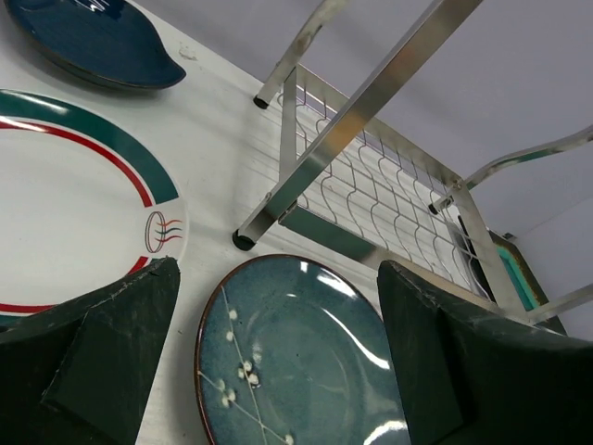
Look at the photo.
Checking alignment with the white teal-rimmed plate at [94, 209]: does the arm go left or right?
left
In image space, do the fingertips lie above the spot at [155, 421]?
yes
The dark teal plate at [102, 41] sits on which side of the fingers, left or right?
left
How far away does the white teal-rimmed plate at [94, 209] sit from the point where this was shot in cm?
about 28.0 cm
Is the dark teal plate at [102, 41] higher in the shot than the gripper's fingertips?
yes
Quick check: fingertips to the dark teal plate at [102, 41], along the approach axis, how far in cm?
about 29.4 cm
